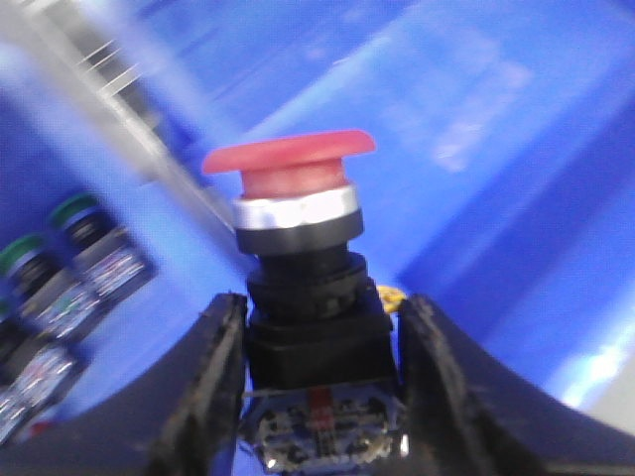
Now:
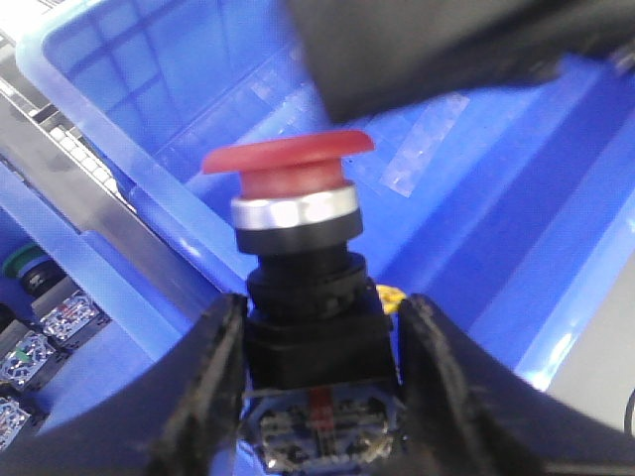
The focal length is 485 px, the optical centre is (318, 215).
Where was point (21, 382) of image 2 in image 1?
[61, 334]
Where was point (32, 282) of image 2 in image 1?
[79, 233]
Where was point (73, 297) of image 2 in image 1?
[121, 250]
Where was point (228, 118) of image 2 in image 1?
[276, 81]
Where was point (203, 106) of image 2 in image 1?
[252, 67]
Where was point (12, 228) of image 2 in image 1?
[60, 179]
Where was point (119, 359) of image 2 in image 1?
[159, 316]
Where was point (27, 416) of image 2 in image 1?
[69, 365]
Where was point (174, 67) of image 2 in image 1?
[227, 23]
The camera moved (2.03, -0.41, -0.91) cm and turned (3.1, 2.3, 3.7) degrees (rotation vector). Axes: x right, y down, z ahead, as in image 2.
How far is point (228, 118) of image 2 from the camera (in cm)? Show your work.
Same point in image 1: (276, 81)
Lens distortion: small
With the camera's turn undone = (276, 81) rotated by (-3.1, -2.3, -3.7) degrees = (249, 112)
Parallax in x = 249 - 228 = 21 px
Pixels from centre = 249 - 318 = -69 px
Depth = (focal length × move right - pixels from centre × move ahead) / parallax = (485 × 2.03 - (-69) × (-0.91)) / 21 = (984.55 - 62.79) / 21 = 921.76 / 21 = 43.9 cm
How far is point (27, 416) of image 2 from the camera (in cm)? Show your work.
Same point in image 1: (69, 365)
Lens distortion: small
With the camera's turn undone = (69, 365) rotated by (-3.1, -2.3, -3.7) degrees = (50, 415)
Parallax in x = 50 - 27 = 23 px
Pixels from centre = 50 - 318 = -268 px
Depth = (focal length × move right - pixels from centre × move ahead) / parallax = (485 × 2.03 - (-268) × (-0.91)) / 23 = (984.55 - 243.88) / 23 = 740.67 / 23 = 32.2 cm
